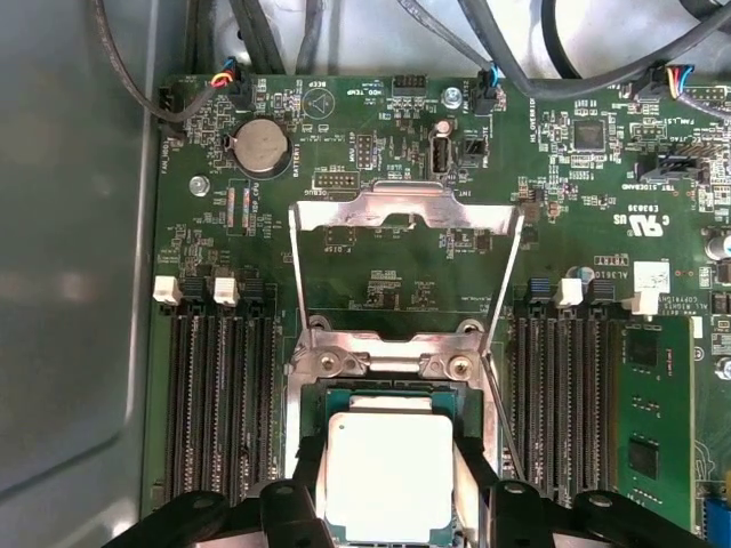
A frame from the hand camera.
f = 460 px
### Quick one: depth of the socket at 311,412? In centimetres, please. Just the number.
16.3

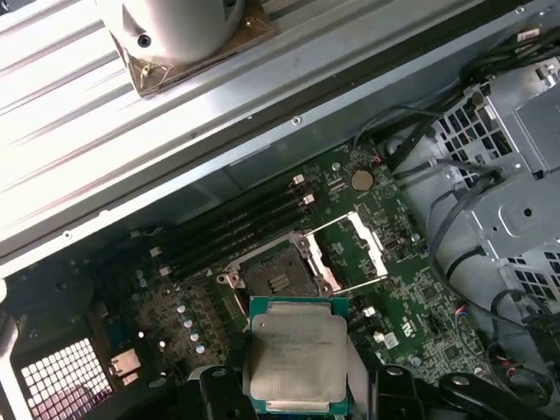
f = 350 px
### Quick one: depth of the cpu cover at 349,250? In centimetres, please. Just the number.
32.9

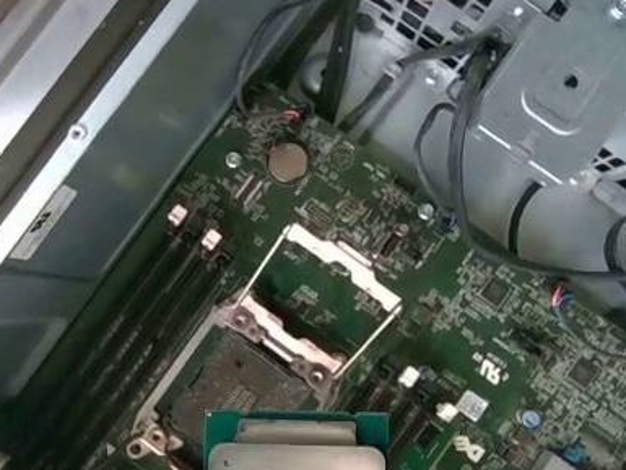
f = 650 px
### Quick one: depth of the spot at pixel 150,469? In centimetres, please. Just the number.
31.1

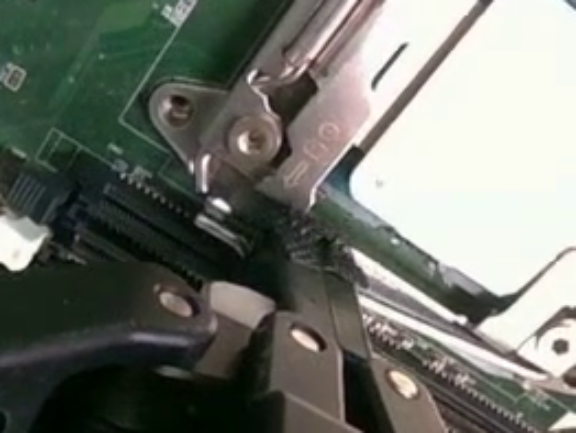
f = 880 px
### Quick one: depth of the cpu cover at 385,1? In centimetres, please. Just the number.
13.4

